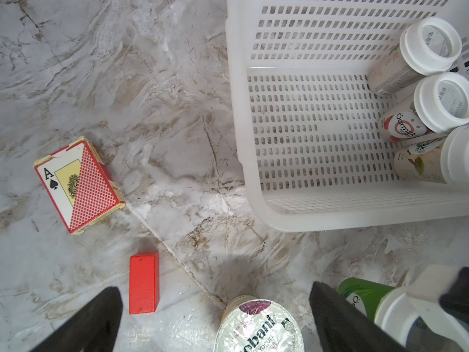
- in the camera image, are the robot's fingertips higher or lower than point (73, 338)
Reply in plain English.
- In the camera image, the robot's fingertips appear higher than point (73, 338).
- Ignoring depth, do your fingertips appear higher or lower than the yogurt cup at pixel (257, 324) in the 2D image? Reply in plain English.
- The fingertips are higher in the 2D image.
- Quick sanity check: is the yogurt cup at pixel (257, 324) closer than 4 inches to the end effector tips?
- no
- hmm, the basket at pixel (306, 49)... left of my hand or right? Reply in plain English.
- To bring the tool in line with the basket at pixel (306, 49), nudge it right.
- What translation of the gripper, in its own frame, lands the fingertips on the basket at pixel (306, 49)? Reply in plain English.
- Measured from the fingertips in the gripper frame, the basket at pixel (306, 49) lies 5.1 inches to the right, 4.7 inches up and 10.7 inches forward.
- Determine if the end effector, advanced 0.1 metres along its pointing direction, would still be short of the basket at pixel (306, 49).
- yes
